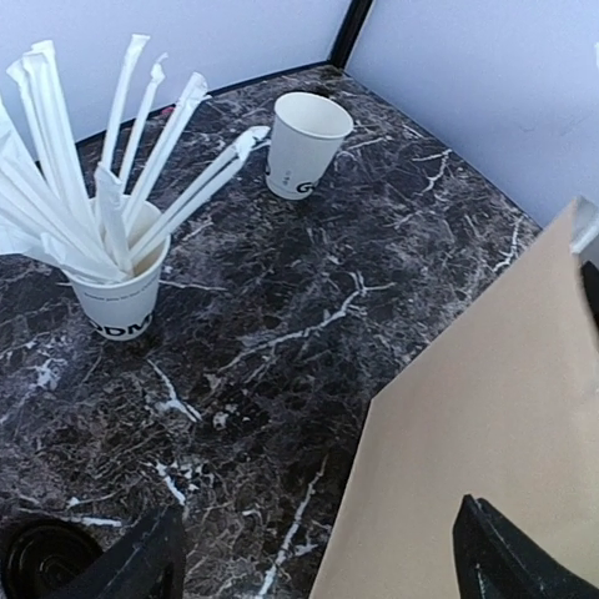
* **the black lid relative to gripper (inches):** left: 7.8, down: 7.3 and forward: 3.2
